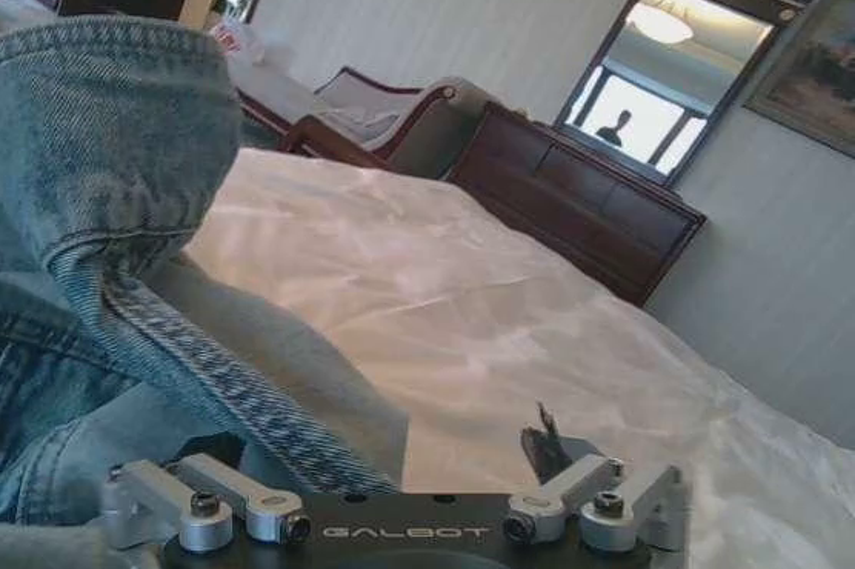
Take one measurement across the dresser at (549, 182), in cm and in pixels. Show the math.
Physical size ≈ 112.6 cm
Edge pixels: (474, 134), (673, 262)
Apparent size = √((673 − 474)² + (262 − 134)²) = 237 px
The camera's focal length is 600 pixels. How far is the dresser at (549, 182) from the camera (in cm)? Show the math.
Distance from the camera = focal length × physical size ÷ apparent size = 600 × 112.6 ÷ 237 = 285.1 cm
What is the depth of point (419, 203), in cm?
124.6
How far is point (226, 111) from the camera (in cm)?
25.0
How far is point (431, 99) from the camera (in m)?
2.90
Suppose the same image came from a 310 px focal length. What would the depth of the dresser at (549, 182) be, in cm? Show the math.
Distance from the camera = focal length × physical size ÷ apparent size = 310 × 112.6 ÷ 237 = 147.3 cm
